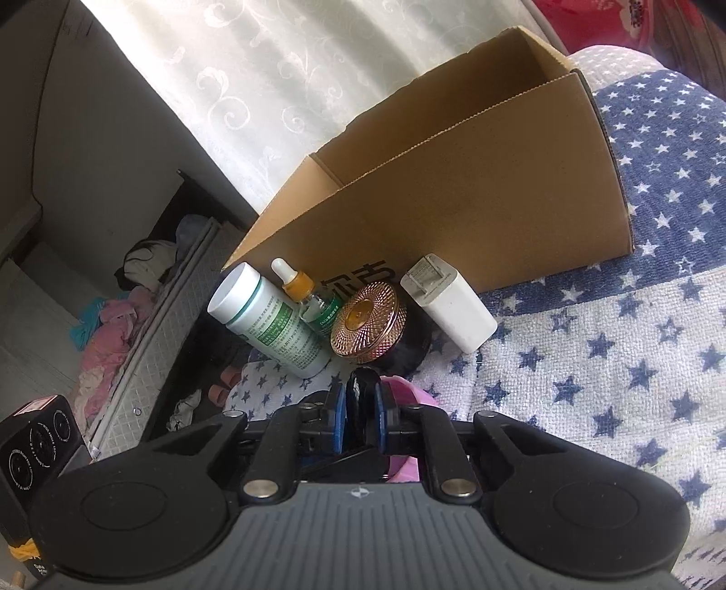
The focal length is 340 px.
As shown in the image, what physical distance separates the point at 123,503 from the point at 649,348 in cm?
19.5

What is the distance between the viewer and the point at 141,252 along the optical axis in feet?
7.26

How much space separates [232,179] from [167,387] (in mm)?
1631

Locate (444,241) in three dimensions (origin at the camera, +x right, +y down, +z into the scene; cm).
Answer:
(4.9, -4.0, 19.3)

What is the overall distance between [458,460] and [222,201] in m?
2.48

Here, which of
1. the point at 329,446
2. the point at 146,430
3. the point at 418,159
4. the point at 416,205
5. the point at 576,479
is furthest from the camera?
the point at 146,430

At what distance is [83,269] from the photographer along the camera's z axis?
10.427ft

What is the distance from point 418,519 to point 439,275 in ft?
0.47

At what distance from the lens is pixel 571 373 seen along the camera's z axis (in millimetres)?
142

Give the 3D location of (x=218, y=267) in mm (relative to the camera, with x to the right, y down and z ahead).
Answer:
(-952, -286, 2115)

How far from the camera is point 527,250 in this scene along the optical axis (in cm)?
17.8

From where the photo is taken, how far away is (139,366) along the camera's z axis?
1.54m

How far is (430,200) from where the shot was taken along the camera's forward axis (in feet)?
0.56

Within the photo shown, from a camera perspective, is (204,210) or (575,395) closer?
(575,395)

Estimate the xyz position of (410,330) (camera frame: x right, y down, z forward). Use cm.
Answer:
(3.1, 1.3, 21.4)

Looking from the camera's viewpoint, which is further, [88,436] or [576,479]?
[88,436]

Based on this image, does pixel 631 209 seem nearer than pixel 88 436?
Yes

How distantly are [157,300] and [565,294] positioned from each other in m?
2.47

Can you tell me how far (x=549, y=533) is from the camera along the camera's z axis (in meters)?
0.04

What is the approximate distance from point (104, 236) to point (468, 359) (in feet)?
12.49

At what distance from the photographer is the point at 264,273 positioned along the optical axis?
271 millimetres

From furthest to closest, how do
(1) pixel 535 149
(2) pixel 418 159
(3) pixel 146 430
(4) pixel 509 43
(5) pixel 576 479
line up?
(3) pixel 146 430 > (4) pixel 509 43 > (2) pixel 418 159 > (1) pixel 535 149 > (5) pixel 576 479

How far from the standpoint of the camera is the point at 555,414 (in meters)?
0.14
